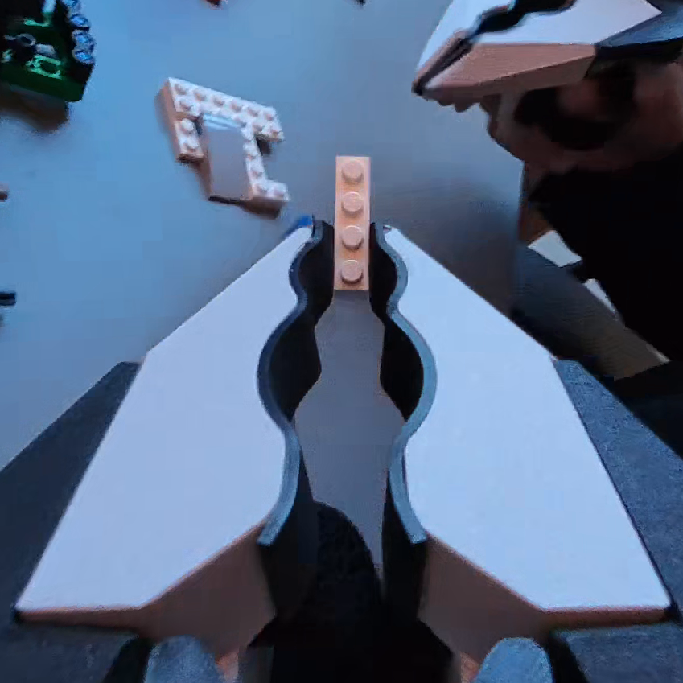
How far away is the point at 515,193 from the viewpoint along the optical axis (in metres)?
0.397

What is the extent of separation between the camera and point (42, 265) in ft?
0.582

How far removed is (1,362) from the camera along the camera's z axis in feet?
0.523

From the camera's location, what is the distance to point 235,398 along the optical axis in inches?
3.57

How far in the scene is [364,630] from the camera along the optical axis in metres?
0.178

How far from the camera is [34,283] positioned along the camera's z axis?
0.174 meters

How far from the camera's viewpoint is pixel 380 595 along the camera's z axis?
0.602 feet

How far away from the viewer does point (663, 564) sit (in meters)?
0.069
